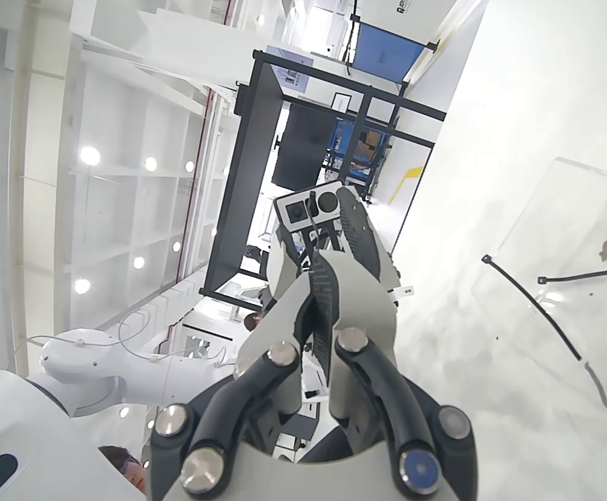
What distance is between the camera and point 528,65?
0.918 ft

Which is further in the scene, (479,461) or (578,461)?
(479,461)

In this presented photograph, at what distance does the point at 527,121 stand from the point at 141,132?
13.447 feet

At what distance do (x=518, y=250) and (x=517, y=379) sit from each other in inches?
3.76

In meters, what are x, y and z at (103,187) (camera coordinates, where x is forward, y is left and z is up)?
(3.241, 2.144, 0.650)

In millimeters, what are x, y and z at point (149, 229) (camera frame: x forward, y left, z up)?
(4106, 2096, 259)

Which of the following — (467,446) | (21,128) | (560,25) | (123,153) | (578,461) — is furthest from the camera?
(123,153)

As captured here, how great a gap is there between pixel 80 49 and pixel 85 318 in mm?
2750

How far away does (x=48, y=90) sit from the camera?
2.48 meters

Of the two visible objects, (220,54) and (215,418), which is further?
(220,54)

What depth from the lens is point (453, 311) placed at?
0.28 m

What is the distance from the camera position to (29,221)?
2.69 meters

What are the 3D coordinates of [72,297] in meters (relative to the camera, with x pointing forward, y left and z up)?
(3.243, 2.477, -0.517)

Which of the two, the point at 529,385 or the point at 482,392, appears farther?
the point at 482,392

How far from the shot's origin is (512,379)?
0.583 feet

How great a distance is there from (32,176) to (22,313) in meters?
1.30

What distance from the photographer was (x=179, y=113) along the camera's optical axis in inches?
159.01

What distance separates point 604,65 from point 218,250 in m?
0.85

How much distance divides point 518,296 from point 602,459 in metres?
0.11

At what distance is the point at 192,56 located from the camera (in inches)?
110.22

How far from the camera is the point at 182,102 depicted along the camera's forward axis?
3.88m

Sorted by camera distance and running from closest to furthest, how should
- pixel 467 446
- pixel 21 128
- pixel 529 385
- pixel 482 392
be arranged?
pixel 467 446 < pixel 529 385 < pixel 482 392 < pixel 21 128

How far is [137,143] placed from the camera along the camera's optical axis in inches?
138.34
